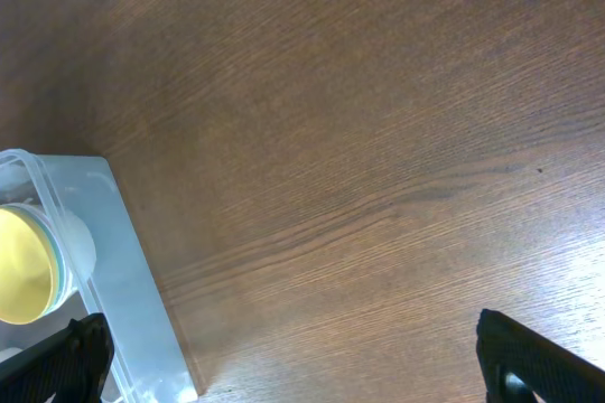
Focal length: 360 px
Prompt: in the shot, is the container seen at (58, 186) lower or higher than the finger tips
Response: Higher

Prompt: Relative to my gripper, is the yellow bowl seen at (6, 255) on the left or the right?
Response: left

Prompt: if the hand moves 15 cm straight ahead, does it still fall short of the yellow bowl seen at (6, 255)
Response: Yes

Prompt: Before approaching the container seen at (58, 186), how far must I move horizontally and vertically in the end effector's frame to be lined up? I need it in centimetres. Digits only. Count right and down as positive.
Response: (-19.5, 4.6)

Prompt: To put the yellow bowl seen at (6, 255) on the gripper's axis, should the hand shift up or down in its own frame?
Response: down

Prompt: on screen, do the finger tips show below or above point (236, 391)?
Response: Above

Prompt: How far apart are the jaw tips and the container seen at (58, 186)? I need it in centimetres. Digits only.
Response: 29.2

